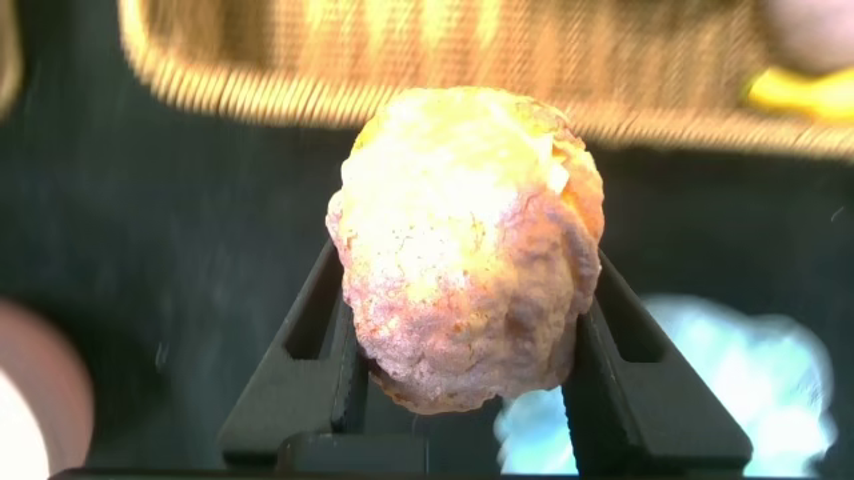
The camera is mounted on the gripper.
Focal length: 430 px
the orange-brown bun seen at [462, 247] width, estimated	1.9 inches
